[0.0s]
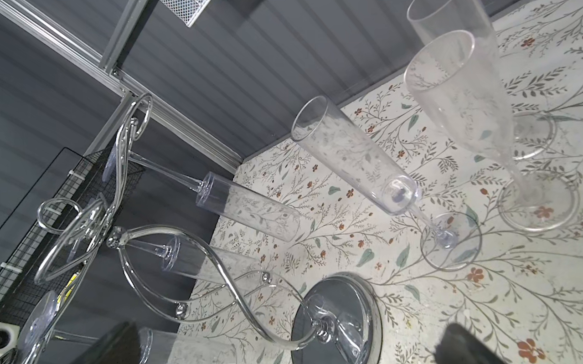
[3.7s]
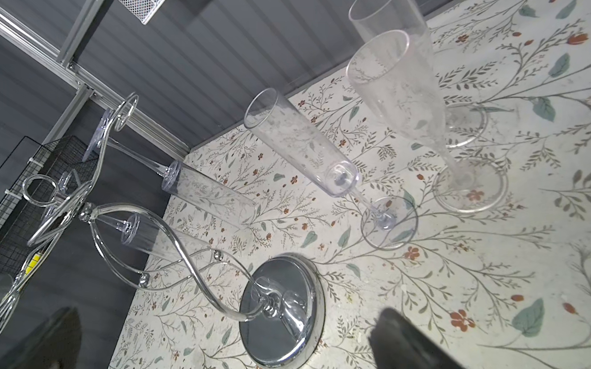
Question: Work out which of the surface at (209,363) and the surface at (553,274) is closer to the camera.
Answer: surface at (553,274)

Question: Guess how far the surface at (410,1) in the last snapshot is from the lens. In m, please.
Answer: 0.305

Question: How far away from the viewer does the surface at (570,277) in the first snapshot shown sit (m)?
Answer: 0.281

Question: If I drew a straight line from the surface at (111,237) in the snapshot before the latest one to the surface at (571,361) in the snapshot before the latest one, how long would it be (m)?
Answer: 0.399

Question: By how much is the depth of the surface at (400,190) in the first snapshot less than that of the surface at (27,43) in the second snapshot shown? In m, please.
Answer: 0.356

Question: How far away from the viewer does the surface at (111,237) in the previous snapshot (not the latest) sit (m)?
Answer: 0.278

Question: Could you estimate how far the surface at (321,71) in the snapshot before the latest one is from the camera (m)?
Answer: 0.702

